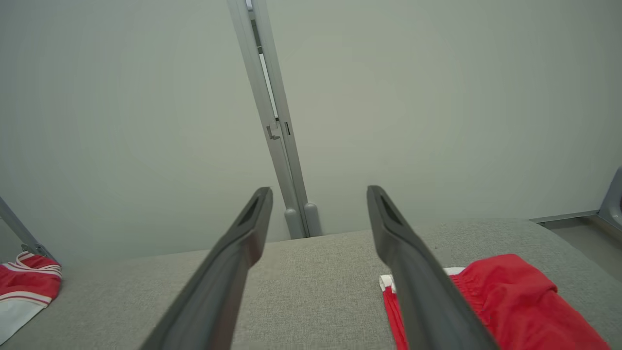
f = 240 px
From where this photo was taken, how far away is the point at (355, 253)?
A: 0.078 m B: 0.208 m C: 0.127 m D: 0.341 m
D
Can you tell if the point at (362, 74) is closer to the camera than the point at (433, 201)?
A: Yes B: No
A
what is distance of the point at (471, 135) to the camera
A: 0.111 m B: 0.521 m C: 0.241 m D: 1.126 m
B
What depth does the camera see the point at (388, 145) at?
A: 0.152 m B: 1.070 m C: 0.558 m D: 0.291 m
C
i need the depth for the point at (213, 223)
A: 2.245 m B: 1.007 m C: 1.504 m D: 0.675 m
D
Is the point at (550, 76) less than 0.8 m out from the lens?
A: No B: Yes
B
